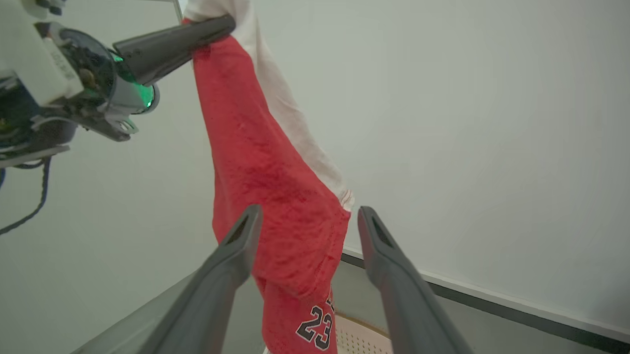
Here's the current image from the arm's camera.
From the camera's point of view, which is nearer: the surface at (x=334, y=129) or the surface at (x=309, y=247)?
The surface at (x=309, y=247) is nearer.

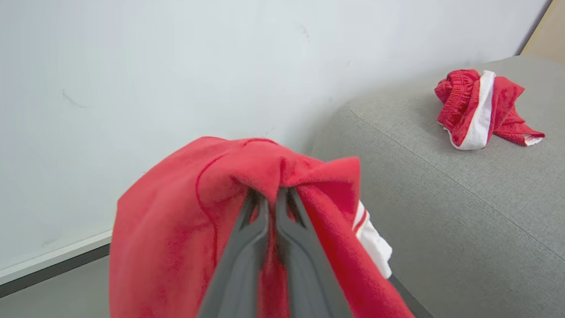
From the camera's point of view, which is nearer: the surface at (x=397, y=96) or the surface at (x=477, y=89)?
The surface at (x=477, y=89) is nearer.

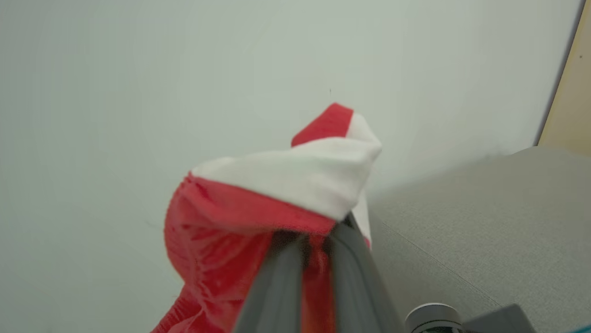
From the camera's point of view, which is nearer: the surface at (x=22, y=38) or the surface at (x=498, y=236)?
The surface at (x=22, y=38) is nearer.

